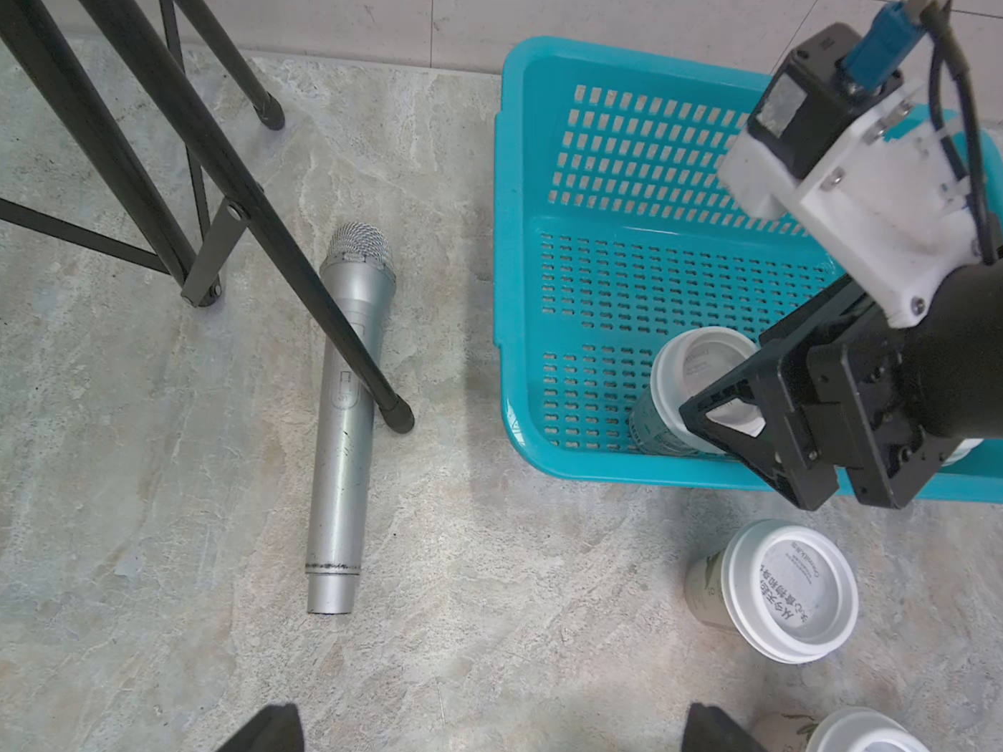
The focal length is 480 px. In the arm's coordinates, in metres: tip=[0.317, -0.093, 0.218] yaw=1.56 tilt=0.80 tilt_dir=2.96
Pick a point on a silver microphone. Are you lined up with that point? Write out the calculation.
Silver microphone: pixel (359, 278)
Where the gripper would land if lowered straight down: (439, 650)
Offset right in the picture ≈ -0.059 m
Offset up in the picture ≈ 0.206 m
Picture right, in the arm's axes = (cos(yaw), sin(yaw)) = (cos(1.56), sin(1.56)) = (0.011, 1.000)
Picture up, in the arm's axes = (-sin(yaw), cos(yaw)) = (-1.000, 0.011)
Move = offset right × picture right + offset up × picture up = -0.059 × (0.011, 1.000) + 0.206 × (-1.000, 0.011) = (-0.207, -0.057) m
Goal = tip + move = (0.317, -0.093) + (-0.207, -0.057) = (0.110, -0.150) m
Length of the move = √((-0.207)² + (-0.057)²) = 0.215 m
Lined up (within 0.02 m)? 0.215 ≥ 0.02, so no
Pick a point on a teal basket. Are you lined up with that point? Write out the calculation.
Teal basket: pixel (631, 254)
Where the gripper would land if lowered straight down: (439, 650)
Offset right in the picture ≈ 0.144 m
Offset up in the picture ≈ 0.276 m
Picture right, in the arm's axes = (cos(yaw), sin(yaw)) = (cos(1.56), sin(1.56)) = (0.011, 1.000)
Picture up, in the arm's axes = (-sin(yaw), cos(yaw)) = (-1.000, 0.011)
Move = offset right × picture right + offset up × picture up = 0.144 × (0.011, 1.000) + 0.276 × (-1.000, 0.011) = (-0.274, 0.147) m
Goal = tip + move = (0.317, -0.093) + (-0.274, 0.147) = (0.043, 0.054) m
Length of the move = √((-0.274)² + 0.147²) = 0.311 m
Lined up (within 0.02 m)? 0.311 ≥ 0.02, so no
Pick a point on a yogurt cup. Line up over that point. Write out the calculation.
Yogurt cup: pixel (774, 588)
Where the gripper would land if lowered straight down: (439, 650)
Offset right in the picture ≈ 0.178 m
Offset up in the picture ≈ 0.030 m
Picture right, in the arm's axes = (cos(yaw), sin(yaw)) = (cos(1.56), sin(1.56)) = (0.011, 1.000)
Picture up, in the arm's axes = (-sin(yaw), cos(yaw)) = (-1.000, 0.011)
Move = offset right × picture right + offset up × picture up = 0.178 × (0.011, 1.000) + 0.030 × (-1.000, 0.011) = (-0.028, 0.178) m
Goal = tip + move = (0.317, -0.093) + (-0.028, 0.178) = (0.289, 0.085) m
Length of the move = √((-0.028)² + 0.178²) = 0.180 m
Lined up before the move (within 0.02 m)? 0.180 ≥ 0.02, so no
